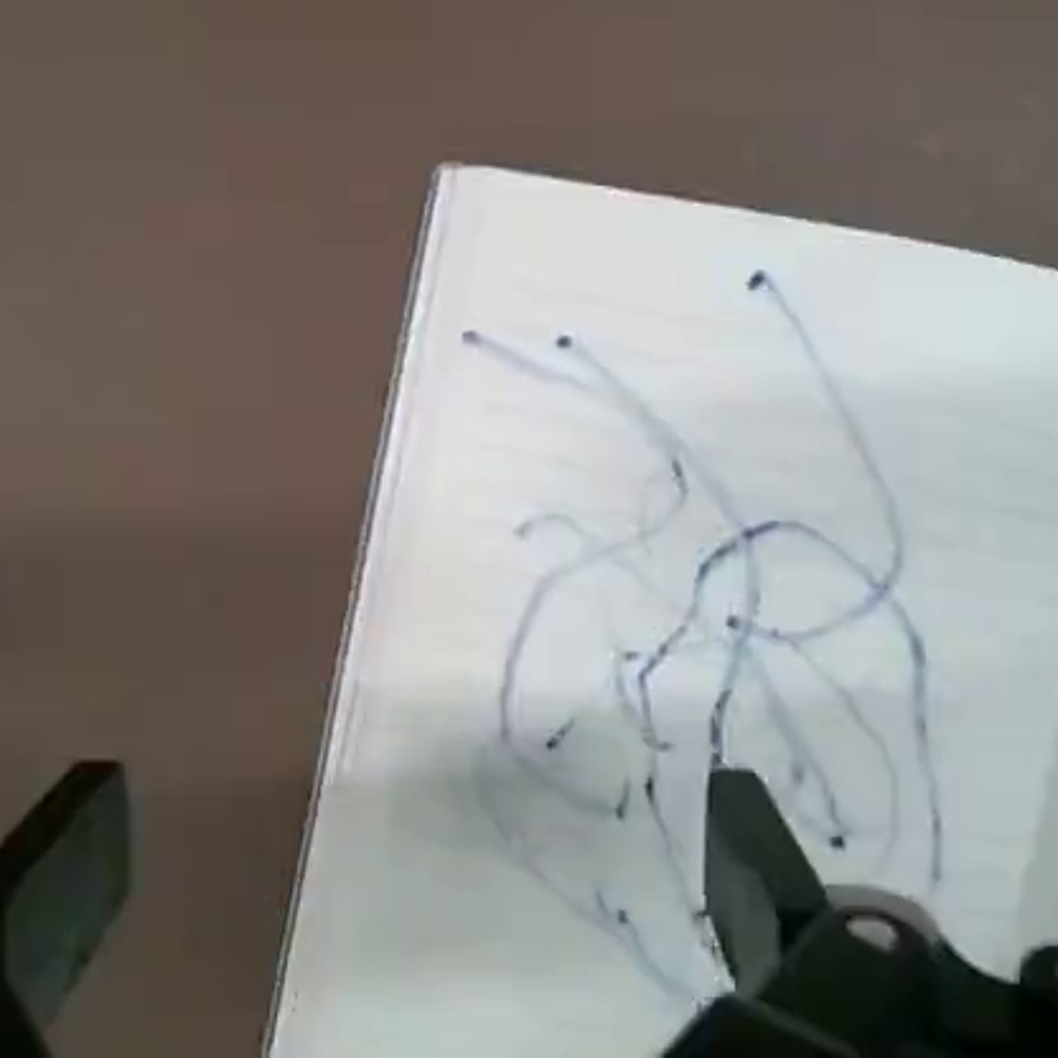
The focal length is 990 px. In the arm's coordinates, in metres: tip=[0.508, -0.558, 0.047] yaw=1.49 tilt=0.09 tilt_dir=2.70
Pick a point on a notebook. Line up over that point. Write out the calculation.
Notebook: at (896, 525)
Spot straight below the gripper: (431, 700)
Gap right in the image ~ 0.092 m
Gap up in the image ~ 0.037 m
Image right, in the arm's axes = (cos(yaw), sin(yaw)) = (cos(1.49), sin(1.49)) = (0.081, 0.997)
Image up, in the arm's axes = (-sin(yaw), cos(yaw)) = (-0.997, 0.081)
Move = gap right * image right + gap up * image up = 0.092 * (0.081, 0.997) + 0.037 * (-0.997, 0.081) = (-0.029, 0.095) m
New position = tip + move = (0.508, -0.558) + (-0.029, 0.095) = (0.479, -0.463) m
Distance to move = sqrt((-0.029)**2 + 0.095**2) = 0.099 m
Already lined up (within 0.02 m)? 0.099 >= 0.02, so no
